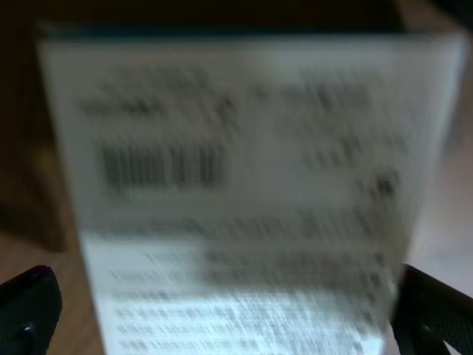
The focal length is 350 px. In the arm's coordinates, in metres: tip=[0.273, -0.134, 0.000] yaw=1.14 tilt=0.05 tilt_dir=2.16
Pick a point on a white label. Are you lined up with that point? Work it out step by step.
White label: pixel (252, 145)
Where the gripper would land: (215, 294)
Error right in the image: about 0.006 m
Error up in the image: about 0.046 m
Image right, in the arm's axes = (cos(yaw), sin(yaw)) = (cos(1.14), sin(1.14)) = (0.418, 0.909)
Image up, in the arm's axes = (-sin(yaw), cos(yaw)) = (-0.909, 0.418)
Move = error right * image right + error up * image up = 0.006 * (0.418, 0.909) + 0.046 * (-0.909, 0.418) = (-0.039, 0.025) m
Target = tip + move = (0.273, -0.134) + (-0.039, 0.025) = (0.234, -0.109) m
Distance to move = sqrt((-0.039)^2 + 0.025^2) = 0.046 m
Lined up (within 0.02 m)? 0.046 >= 0.02, so no
